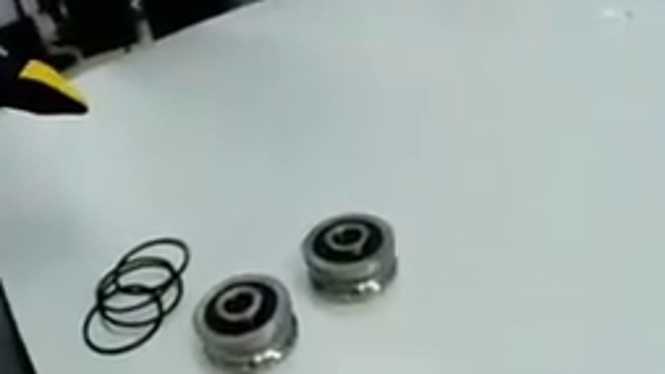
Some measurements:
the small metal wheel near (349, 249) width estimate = 4.0 centimeters
